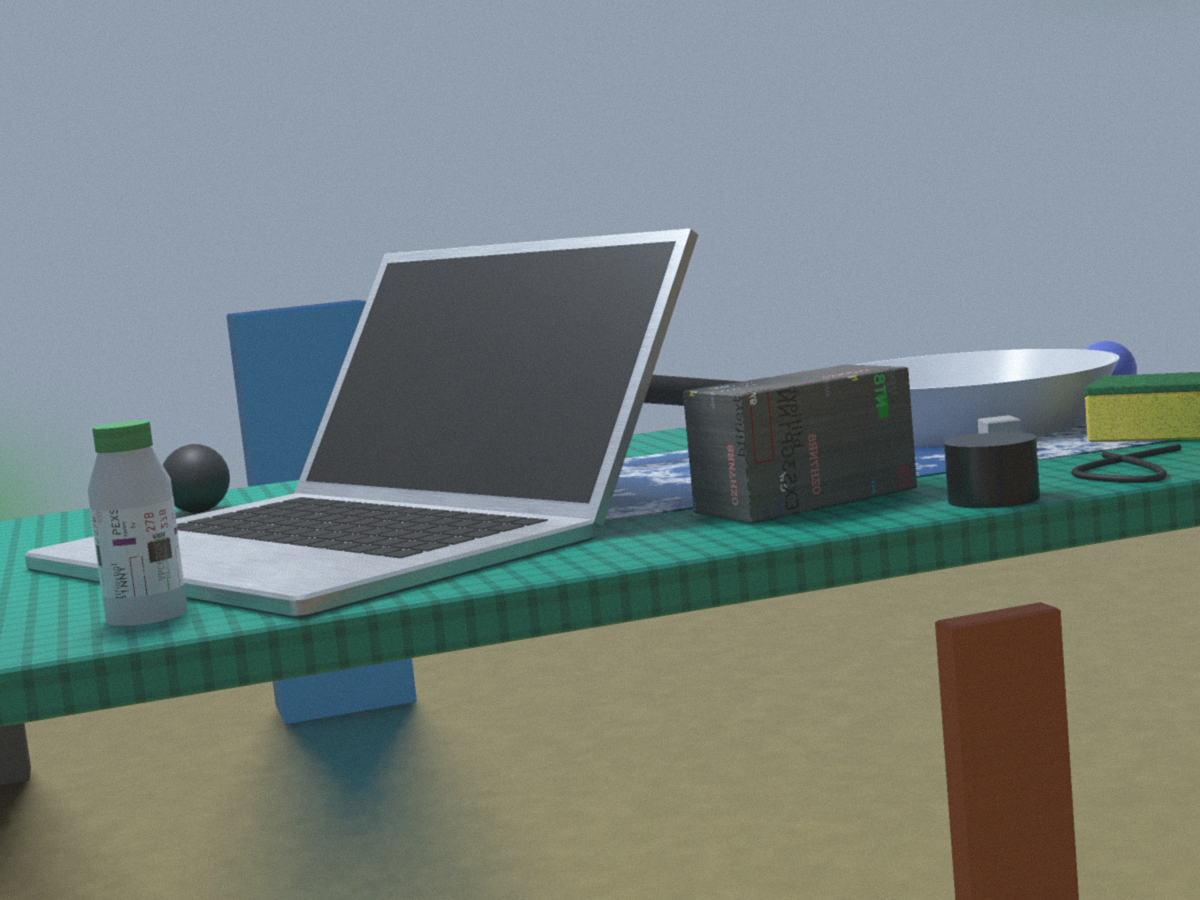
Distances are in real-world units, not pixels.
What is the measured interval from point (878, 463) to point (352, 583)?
0.35 meters

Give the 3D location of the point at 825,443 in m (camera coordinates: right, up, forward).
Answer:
(0.136, 0.004, 1.059)

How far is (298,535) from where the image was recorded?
108.3 cm

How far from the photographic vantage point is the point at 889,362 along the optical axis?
4.777 feet

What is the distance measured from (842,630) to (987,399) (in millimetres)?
3346

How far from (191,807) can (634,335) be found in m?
2.79

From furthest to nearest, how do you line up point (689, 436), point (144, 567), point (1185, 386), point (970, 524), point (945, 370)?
1. point (945, 370)
2. point (1185, 386)
3. point (689, 436)
4. point (970, 524)
5. point (144, 567)

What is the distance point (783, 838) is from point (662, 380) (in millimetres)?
1977

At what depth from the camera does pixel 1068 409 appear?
1265 millimetres

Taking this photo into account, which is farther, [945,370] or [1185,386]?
[945,370]

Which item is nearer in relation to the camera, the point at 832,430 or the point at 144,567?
the point at 144,567

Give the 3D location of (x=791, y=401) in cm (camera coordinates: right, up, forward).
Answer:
(11.4, 2.9, 104.4)

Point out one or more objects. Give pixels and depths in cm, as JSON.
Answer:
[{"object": "ball", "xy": [197, 477], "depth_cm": 127.7}, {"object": "box", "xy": [799, 441], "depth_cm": 104.9}]

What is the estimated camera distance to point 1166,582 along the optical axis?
4.69m

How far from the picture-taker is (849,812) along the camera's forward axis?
10.512 feet

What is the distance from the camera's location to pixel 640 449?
1409 millimetres

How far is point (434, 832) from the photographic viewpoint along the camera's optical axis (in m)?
3.31

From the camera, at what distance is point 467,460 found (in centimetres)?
114.6
